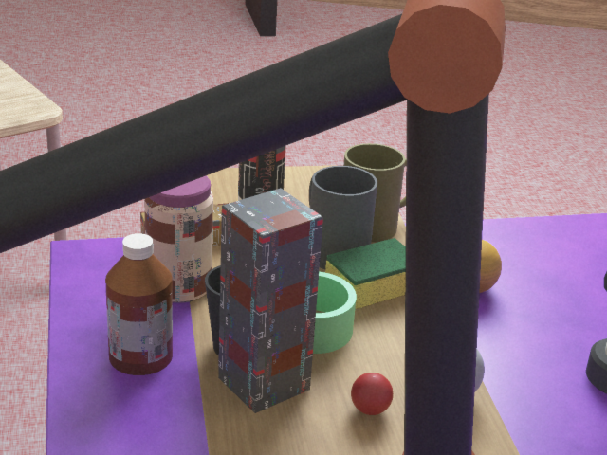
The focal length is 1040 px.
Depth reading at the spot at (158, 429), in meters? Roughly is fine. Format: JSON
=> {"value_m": 1.01}
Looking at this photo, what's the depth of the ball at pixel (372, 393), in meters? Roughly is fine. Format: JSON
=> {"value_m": 1.03}
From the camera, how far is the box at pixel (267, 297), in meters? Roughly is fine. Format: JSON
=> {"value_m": 0.98}
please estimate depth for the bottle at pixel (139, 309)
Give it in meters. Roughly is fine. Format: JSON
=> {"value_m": 1.04}
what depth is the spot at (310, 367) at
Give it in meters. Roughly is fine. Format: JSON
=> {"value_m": 1.06}
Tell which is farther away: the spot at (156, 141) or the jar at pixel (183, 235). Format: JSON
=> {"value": "jar at pixel (183, 235)"}
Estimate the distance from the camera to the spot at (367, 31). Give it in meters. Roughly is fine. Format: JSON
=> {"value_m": 0.58}
